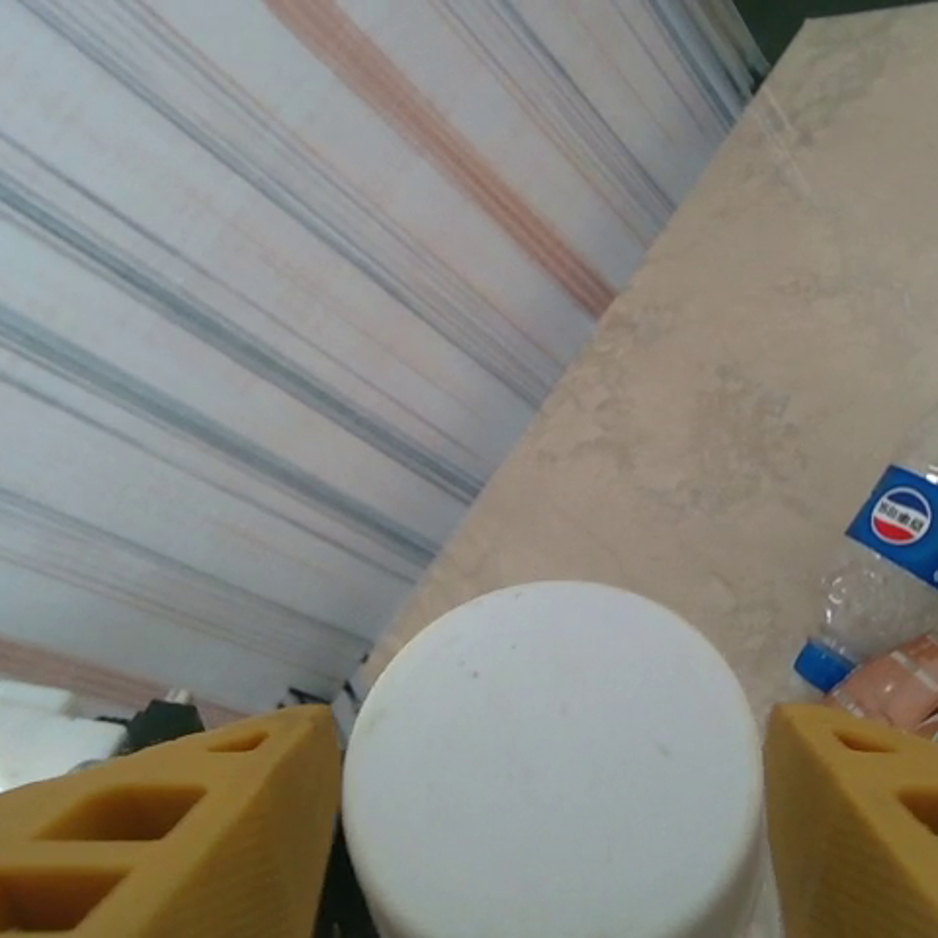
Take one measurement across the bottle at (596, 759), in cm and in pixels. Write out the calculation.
Actual size ≈ 4.4 cm
Edges: (346, 759), (761, 759)
Size in pixels = 761 − 346 = 415 px
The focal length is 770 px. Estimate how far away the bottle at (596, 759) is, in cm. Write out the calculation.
Distance = focal length × actual size / size in pixels = 770 × 4.4 / 415 = 8.2 cm
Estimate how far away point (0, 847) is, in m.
0.061
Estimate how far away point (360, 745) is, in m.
0.083
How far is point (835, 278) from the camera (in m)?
0.526
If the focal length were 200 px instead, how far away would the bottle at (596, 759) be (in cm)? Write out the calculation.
Distance = focal length × actual size / size in pixels = 200 × 4.4 / 415 = 2.1 cm
